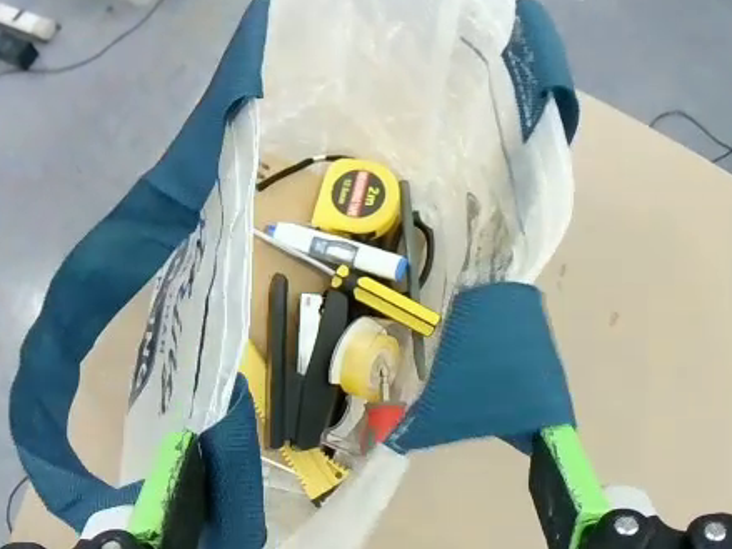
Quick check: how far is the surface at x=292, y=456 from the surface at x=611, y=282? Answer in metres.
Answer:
About 0.288 metres.
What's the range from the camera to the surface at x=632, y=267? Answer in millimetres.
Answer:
About 478 millimetres.
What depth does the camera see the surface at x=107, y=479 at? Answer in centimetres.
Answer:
About 41.3 centimetres.
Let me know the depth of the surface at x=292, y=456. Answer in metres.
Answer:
About 0.407 metres.
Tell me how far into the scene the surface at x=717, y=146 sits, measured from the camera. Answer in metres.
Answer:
About 1.606 metres.
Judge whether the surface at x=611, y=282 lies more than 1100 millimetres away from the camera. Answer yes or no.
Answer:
No.
